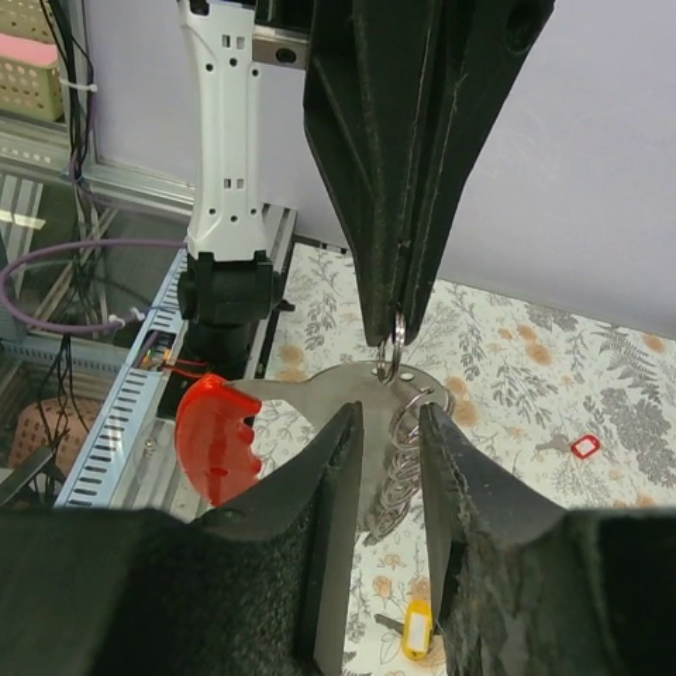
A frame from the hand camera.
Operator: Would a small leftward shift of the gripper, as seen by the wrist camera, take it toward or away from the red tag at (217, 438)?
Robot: toward
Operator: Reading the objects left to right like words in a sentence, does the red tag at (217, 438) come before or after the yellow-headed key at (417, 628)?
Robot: before
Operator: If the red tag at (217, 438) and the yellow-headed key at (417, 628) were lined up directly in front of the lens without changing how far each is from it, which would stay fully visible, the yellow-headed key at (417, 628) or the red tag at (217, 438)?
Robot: the red tag
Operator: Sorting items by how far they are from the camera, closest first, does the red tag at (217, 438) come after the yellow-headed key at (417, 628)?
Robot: no
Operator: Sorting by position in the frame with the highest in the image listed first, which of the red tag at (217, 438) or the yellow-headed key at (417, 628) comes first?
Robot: the red tag
